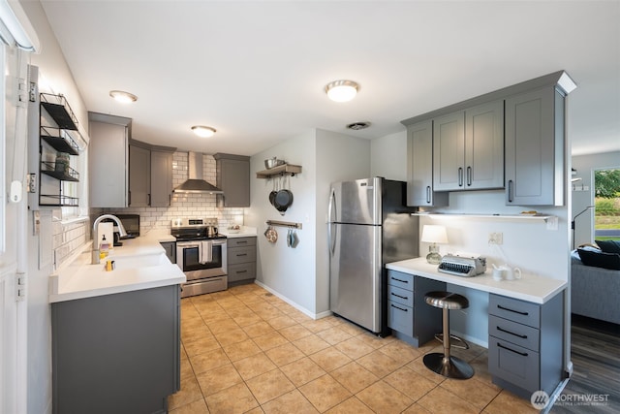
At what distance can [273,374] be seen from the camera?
2336 millimetres

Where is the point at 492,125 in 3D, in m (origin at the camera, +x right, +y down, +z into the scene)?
(1.61, -0.72, 2.42)

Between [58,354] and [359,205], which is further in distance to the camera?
[359,205]

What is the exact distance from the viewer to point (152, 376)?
6.00ft

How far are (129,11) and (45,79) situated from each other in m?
0.60

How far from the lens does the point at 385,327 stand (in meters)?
3.00

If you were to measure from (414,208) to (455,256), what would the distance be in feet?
2.75

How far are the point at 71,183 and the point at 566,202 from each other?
4.05 metres

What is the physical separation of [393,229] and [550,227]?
135 centimetres

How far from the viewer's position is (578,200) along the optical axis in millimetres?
5266

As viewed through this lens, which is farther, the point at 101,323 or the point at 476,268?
the point at 476,268

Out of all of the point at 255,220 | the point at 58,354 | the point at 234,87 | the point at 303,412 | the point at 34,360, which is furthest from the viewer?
the point at 255,220

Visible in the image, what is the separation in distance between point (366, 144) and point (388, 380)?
2.90 m

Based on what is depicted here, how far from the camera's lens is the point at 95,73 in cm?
207

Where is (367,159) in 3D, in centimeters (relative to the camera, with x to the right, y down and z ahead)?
(84, -69, 398)

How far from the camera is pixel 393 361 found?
2545 millimetres

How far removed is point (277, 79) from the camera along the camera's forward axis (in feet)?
7.16

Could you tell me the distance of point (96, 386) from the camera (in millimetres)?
1679

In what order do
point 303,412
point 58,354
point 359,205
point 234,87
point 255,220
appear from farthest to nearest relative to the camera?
point 255,220 > point 359,205 > point 234,87 > point 303,412 > point 58,354

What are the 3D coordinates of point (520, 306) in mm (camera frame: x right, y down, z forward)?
(1542, 730, 2004)

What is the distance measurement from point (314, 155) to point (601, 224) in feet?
20.0

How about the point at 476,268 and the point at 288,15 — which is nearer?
the point at 288,15

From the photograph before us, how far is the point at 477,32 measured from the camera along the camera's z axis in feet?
5.18
